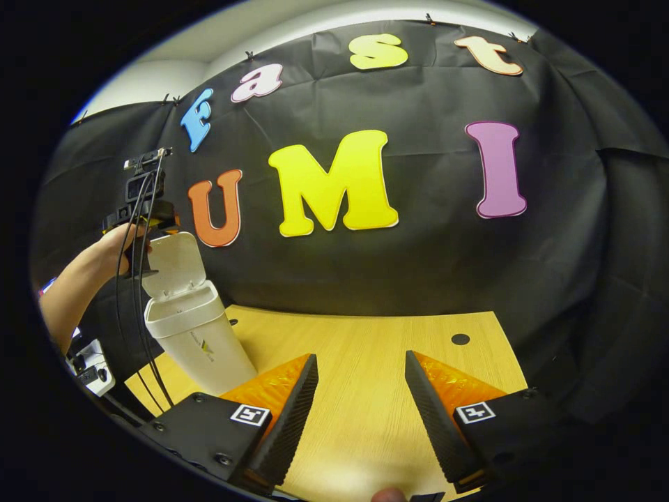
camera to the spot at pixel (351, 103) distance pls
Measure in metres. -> approximately 0.532 m
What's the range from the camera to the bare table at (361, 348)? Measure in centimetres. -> approximately 56.7 cm
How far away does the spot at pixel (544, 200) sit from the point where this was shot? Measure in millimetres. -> approximately 402 mm
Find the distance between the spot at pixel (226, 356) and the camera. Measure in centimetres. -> approximately 42.2 cm
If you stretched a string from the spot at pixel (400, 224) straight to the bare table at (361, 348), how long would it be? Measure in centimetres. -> approximately 40.4 cm
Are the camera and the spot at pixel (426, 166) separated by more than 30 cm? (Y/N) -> Y
